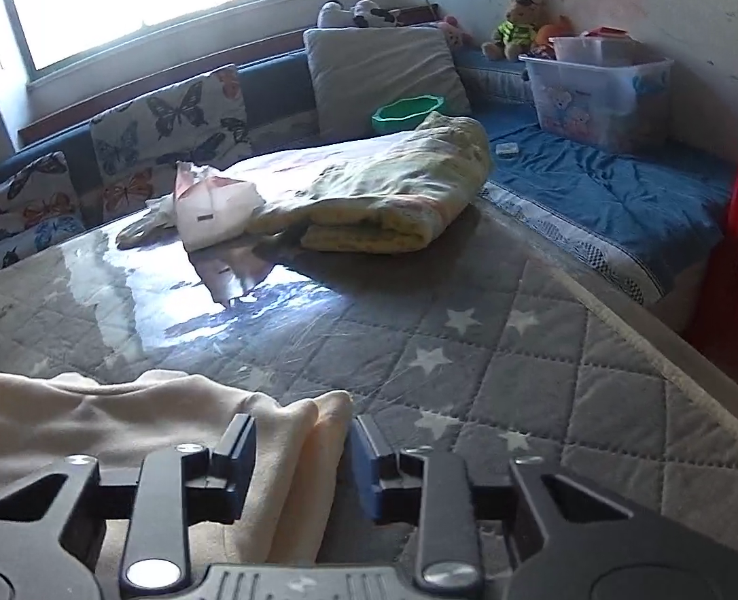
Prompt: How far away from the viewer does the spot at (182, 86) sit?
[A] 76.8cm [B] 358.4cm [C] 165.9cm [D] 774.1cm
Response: C

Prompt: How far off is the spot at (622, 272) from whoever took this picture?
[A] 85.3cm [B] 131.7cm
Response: A

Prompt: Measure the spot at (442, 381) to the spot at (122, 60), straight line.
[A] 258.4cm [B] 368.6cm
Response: A

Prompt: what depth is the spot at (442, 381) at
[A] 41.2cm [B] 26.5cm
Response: B

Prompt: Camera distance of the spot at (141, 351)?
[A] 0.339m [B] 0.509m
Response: A

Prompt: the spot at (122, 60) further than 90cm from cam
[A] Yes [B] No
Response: A

